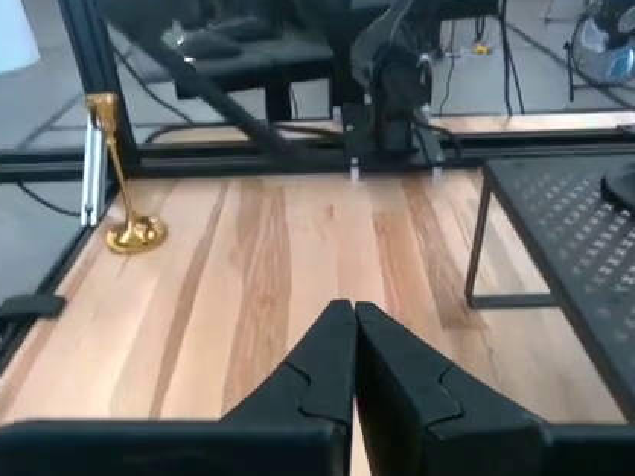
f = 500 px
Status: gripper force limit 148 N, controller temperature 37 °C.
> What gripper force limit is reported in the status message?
The reported gripper force limit is 148 N.
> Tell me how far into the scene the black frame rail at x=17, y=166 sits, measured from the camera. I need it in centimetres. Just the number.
68.8
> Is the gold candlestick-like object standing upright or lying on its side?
Standing upright
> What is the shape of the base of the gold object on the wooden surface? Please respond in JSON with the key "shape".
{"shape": "round"}
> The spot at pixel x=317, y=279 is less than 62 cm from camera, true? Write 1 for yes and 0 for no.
1
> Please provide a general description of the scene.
The photo shows a striped wooden work surface bordered by black rails, with dark gripper fingers in the foreground. A slender gold object stands towards the left, and a black perforated metal stand is on the right. Black equipment and cables are visible beyond the far edge, above a grey floor.
